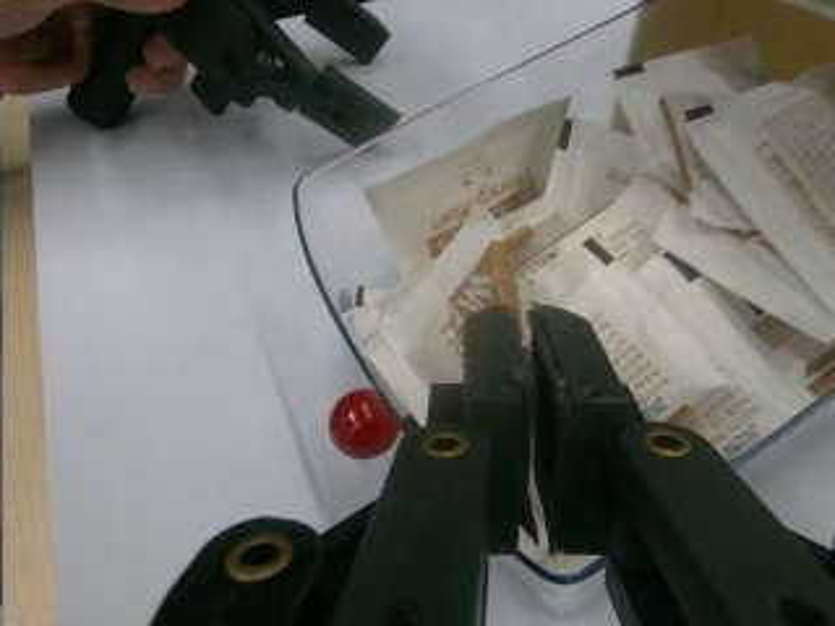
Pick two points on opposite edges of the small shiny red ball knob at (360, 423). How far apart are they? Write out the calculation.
Real span ≈ 1.7 cm
Endpoints: (342, 396), (381, 455)
Span in the image = √((381 − 342)² + (455 − 396)²) = 71 px
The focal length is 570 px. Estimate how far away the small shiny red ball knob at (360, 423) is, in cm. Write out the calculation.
Distance = focal length × real span / span in the image = 570 × 1.7 / 71 = 13.6 cm
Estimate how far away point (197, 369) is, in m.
0.186
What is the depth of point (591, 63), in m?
0.173
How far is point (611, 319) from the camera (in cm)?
13.2
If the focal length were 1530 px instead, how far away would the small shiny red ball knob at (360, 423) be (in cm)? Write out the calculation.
Distance = focal length × real span / span in the image = 1530 × 1.7 / 71 = 36.6 cm
